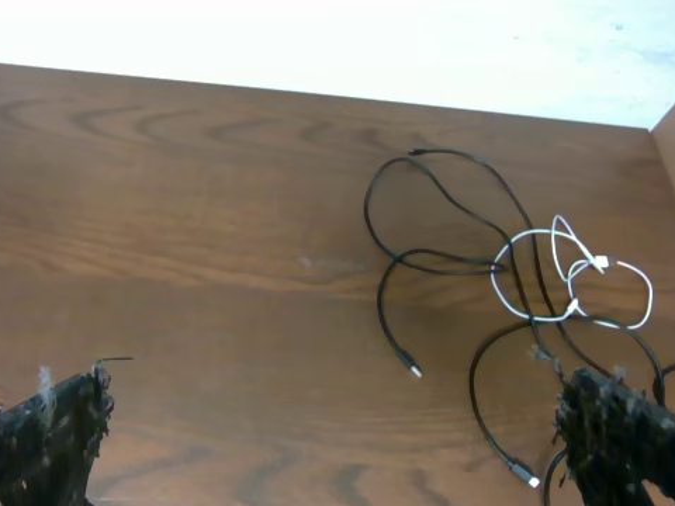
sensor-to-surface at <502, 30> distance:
0.619m
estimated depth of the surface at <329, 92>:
0.722m
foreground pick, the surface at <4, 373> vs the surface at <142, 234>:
The surface at <4, 373>
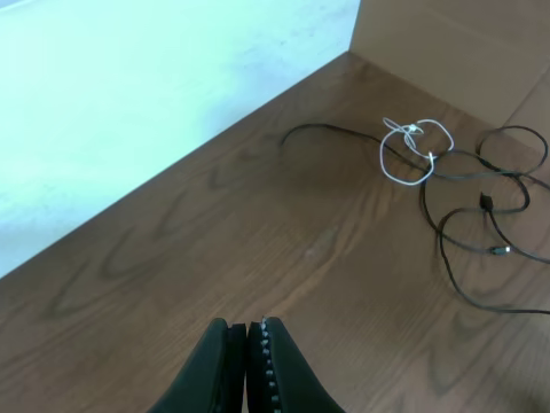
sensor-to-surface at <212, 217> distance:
0.648m
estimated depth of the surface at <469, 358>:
0.551m
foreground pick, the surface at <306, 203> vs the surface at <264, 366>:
The surface at <264, 366>
